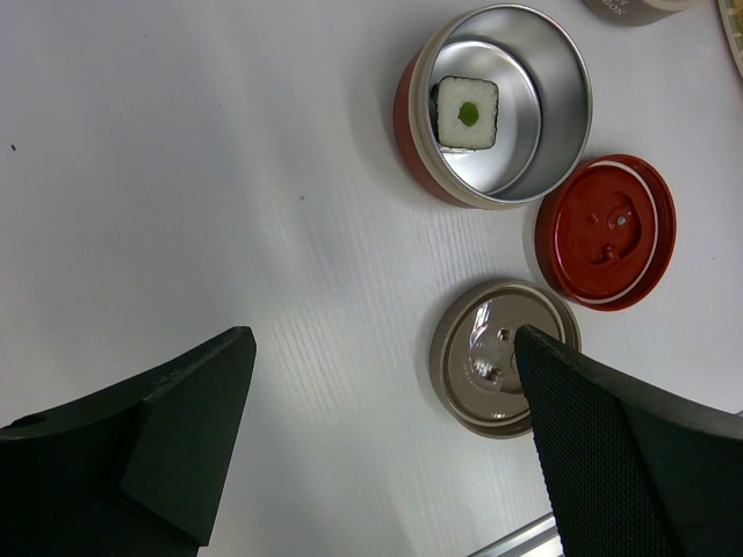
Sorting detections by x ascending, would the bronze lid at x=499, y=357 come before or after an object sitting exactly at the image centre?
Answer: After
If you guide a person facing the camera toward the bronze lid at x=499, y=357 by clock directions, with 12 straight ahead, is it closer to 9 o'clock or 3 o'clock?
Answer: 9 o'clock
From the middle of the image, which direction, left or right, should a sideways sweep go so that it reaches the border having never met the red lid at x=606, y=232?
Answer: Left
